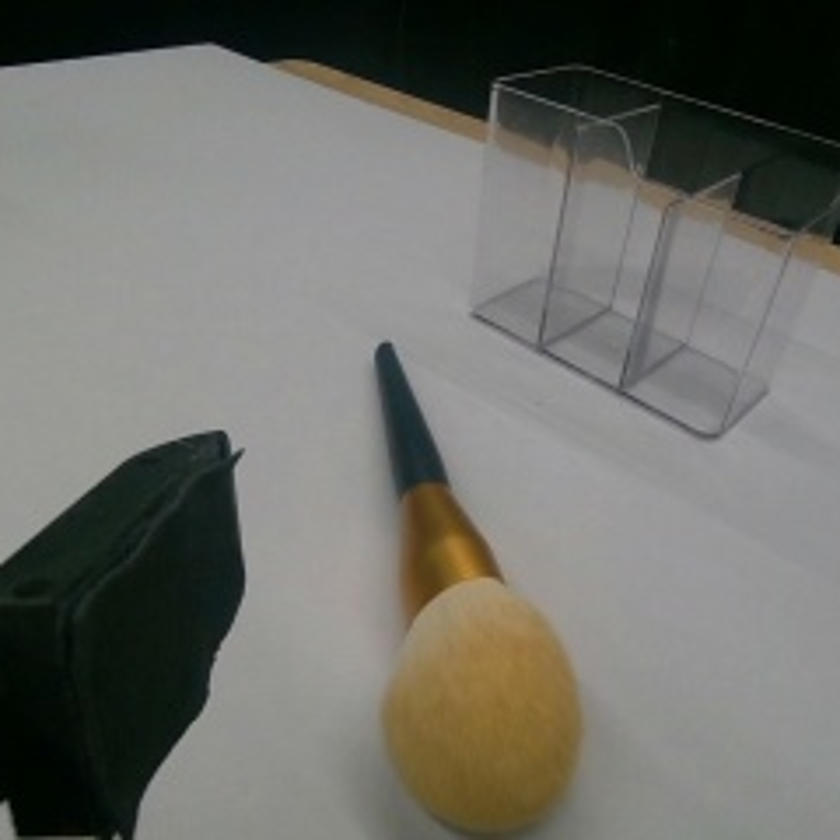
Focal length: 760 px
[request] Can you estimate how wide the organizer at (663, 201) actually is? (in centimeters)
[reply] It measures about 12.9 centimeters.
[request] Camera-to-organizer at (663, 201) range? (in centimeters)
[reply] Somewhere near 25.7 centimeters.
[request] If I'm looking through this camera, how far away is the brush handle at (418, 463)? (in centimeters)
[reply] About 24.0 centimeters.
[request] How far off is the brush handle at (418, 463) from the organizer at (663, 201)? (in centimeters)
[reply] They're about 12.1 centimeters apart.
